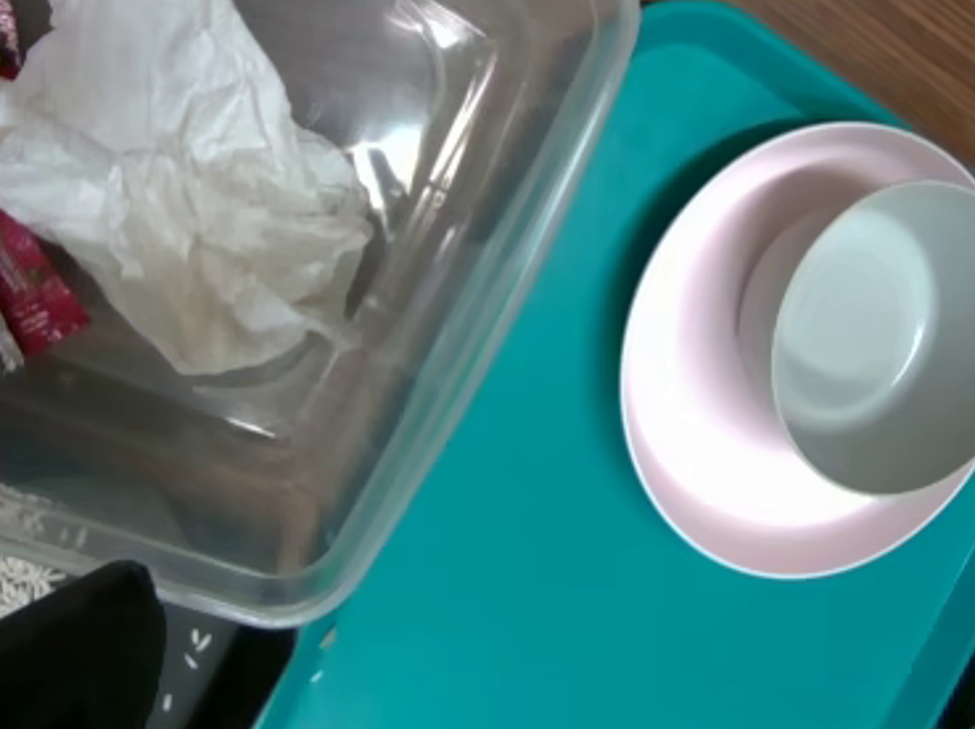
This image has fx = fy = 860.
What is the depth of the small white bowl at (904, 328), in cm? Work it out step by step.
Real size ~ 12.6 cm
Edges: (854, 490), (956, 185)
Apparent size = sqrt((956 - 854)**2 + (490 - 185)**2) = 322 px
Distance from the camera = focal length * real size / apparent size = 860 * 12.6 / 322 = 33.7 cm
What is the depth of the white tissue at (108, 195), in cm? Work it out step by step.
Real size ~ 9.8 cm
Edges: (13, 80), (249, 365)
Apparent size = sqrt((249 - 13)**2 + (365 - 80)**2) = 370 px
Distance from the camera = focal length * real size / apparent size = 860 * 9.8 / 370 = 22.8 cm
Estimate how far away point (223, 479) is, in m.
0.293
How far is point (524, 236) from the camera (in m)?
0.214
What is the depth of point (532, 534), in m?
0.339
